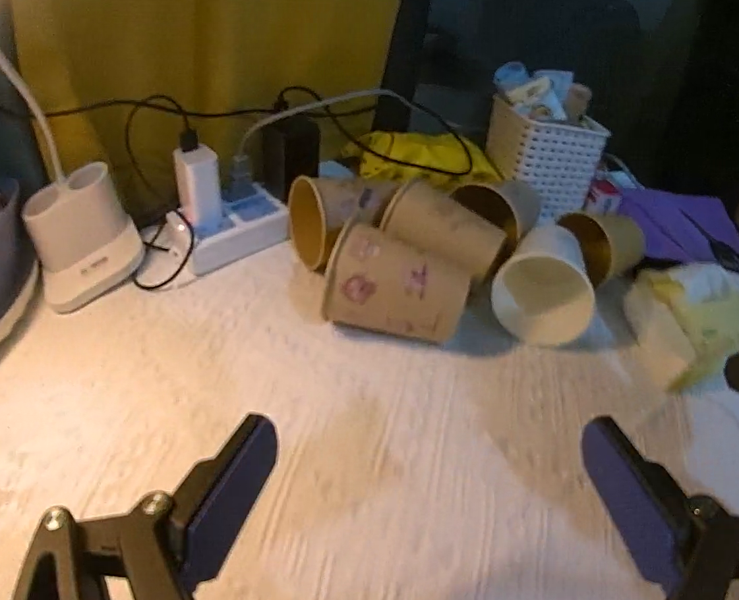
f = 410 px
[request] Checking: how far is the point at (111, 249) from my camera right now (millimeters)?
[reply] Maybe 302 mm.
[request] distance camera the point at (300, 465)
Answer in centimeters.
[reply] Somewhere near 20.2 cm.
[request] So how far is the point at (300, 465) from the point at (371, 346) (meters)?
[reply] About 0.096 m, straight-line.
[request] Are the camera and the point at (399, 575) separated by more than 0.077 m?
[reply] Yep.
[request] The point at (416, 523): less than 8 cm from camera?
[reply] Nope.
